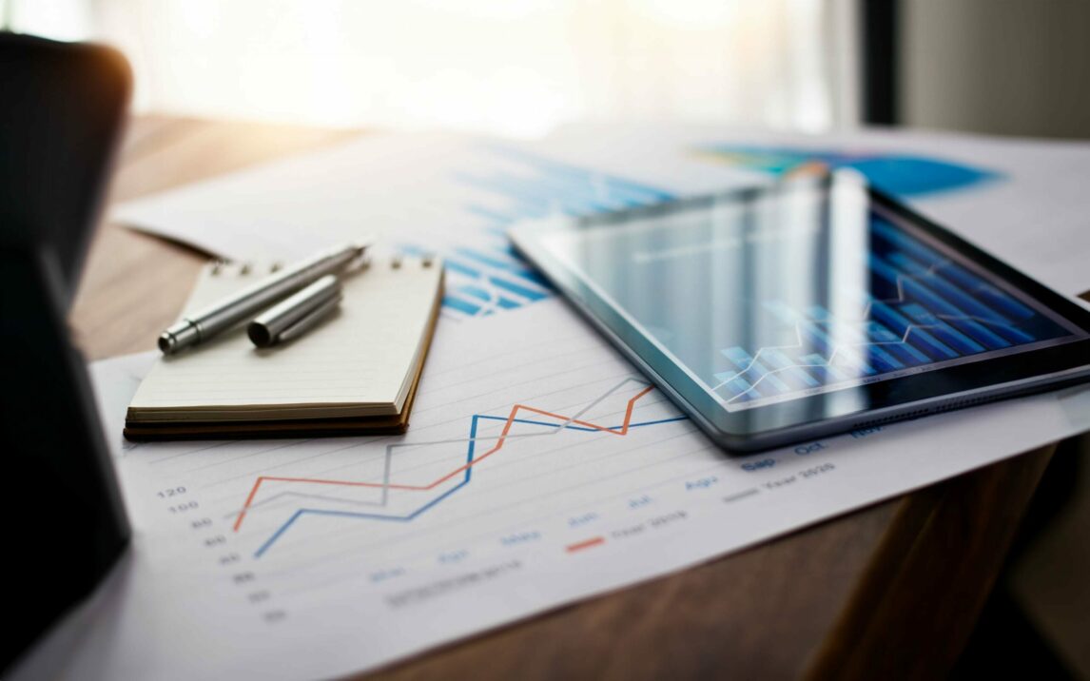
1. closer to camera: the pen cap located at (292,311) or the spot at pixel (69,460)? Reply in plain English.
Between the pen cap located at (292,311) and the spot at pixel (69,460), the one that comes first in depth is the spot at pixel (69,460).
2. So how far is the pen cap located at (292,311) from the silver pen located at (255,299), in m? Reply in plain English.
distance from the pen cap located at (292,311) to the silver pen located at (255,299) is roughly 0.028 m
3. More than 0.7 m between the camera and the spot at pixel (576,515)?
No
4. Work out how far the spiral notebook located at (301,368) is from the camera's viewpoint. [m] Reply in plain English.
The depth of the spiral notebook located at (301,368) is 0.570 m.
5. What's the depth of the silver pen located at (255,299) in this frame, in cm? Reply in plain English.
The distance between the lens and the silver pen located at (255,299) is 61.5 cm.
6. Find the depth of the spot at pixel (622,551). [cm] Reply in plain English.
The spot at pixel (622,551) is at a depth of 47.3 cm.
